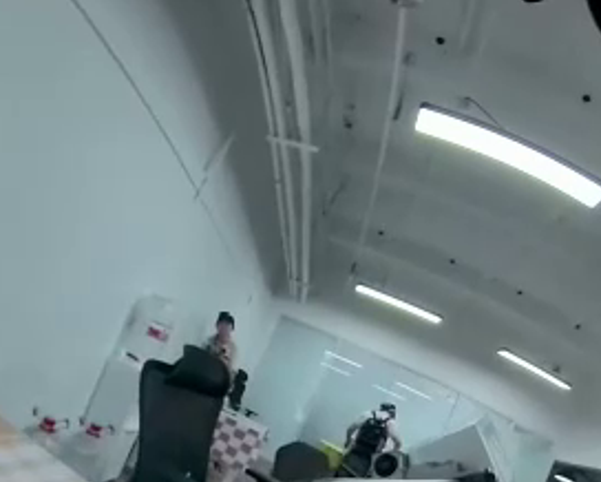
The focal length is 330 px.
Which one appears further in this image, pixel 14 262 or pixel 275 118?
pixel 275 118

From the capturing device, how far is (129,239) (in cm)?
176.7

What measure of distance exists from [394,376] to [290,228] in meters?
3.077

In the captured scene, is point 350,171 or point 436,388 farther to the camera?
point 436,388

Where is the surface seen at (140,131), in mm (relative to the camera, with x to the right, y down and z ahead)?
(-785, -628, 1704)

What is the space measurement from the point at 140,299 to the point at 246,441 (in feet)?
4.010

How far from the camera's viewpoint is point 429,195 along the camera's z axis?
4.092 metres

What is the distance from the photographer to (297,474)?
2151 mm

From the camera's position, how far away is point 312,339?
5473 millimetres

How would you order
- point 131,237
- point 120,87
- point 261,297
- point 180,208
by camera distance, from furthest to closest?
1. point 261,297
2. point 180,208
3. point 131,237
4. point 120,87

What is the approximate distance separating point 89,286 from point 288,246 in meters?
2.859

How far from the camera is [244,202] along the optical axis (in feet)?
11.311

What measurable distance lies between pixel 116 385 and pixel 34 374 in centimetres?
60.8

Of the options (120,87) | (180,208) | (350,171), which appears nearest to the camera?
(120,87)

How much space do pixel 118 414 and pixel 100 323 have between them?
58.1 centimetres

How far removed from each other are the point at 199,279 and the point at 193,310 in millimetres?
288

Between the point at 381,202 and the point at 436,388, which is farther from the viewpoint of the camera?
the point at 436,388

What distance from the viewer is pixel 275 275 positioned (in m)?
5.503

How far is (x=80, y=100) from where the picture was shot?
4.151 ft

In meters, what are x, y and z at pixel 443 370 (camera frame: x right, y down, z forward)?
(2.390, 1.876, 5.351)

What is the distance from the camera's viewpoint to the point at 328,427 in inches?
188.47

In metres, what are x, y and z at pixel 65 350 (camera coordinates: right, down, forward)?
(-1.168, 0.497, 1.337)

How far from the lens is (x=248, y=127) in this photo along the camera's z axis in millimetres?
3118
